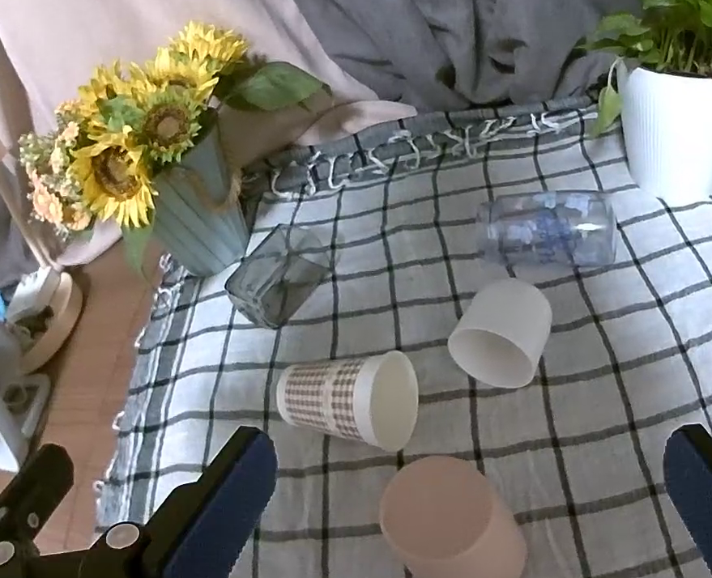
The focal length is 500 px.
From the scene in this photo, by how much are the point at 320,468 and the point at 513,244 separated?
9.83 inches

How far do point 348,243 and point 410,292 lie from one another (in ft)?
0.38

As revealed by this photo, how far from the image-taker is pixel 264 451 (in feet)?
0.36

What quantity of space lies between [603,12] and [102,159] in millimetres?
587

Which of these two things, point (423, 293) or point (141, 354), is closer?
point (423, 293)

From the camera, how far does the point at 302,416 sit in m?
0.37

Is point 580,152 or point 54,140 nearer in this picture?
point 54,140

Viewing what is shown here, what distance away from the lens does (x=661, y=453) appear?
286 mm

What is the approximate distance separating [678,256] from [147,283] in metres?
0.64

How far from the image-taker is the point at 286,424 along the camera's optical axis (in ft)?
1.36

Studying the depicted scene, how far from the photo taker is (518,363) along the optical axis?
35.0 centimetres

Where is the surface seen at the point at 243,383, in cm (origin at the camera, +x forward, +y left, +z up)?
(46.2, 10.9, -8.8)

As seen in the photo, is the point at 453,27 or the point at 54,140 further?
the point at 453,27

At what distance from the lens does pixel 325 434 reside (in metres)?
0.40

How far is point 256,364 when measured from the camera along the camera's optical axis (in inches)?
18.65

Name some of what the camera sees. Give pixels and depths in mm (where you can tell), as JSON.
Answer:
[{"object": "white cup", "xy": [503, 333], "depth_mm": 329}, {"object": "checked cloth", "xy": [624, 463], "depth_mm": 293}, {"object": "pink cup", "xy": [454, 532], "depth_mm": 213}, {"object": "clear printed glass", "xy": [547, 228]}, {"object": "white potted plant", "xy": [685, 123], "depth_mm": 366}, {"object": "grey square glass", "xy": [280, 277]}]

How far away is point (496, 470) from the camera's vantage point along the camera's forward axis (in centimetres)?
32.6

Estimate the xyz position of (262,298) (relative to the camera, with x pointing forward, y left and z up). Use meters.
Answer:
(0.480, 0.092, -0.009)
